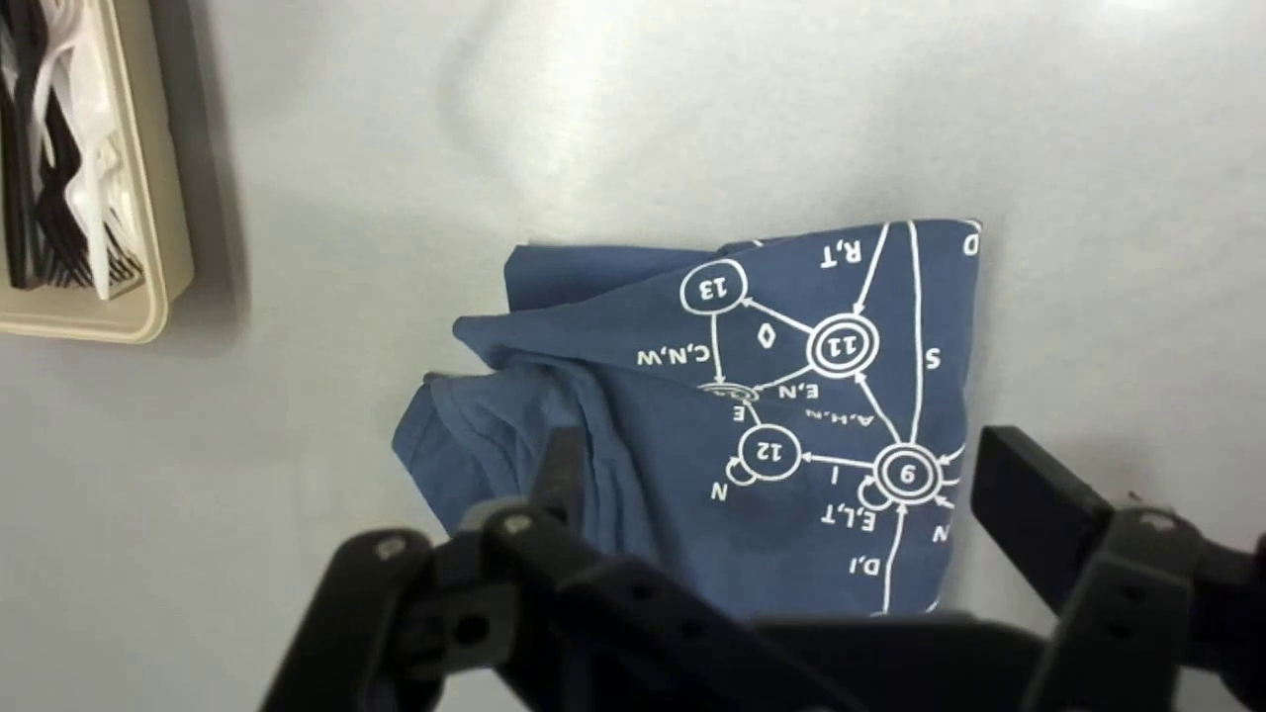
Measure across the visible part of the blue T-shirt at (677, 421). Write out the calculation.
Actual size: about 27.9 cm
Endpoints: (398, 426), (964, 416)
Apparent size = sqrt((964 - 398)^2 + (426 - 416)^2) = 566 px
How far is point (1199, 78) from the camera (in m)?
0.270
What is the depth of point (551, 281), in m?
0.348
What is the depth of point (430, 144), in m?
0.358
